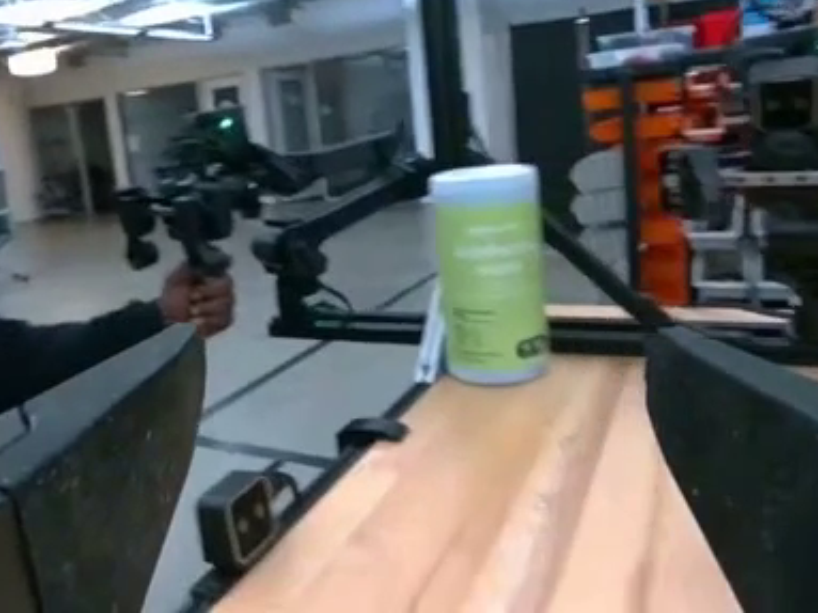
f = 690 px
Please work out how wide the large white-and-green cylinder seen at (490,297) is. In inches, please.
4.0
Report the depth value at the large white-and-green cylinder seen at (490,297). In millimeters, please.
666
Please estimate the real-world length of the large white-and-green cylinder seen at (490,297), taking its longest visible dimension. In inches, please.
8.2
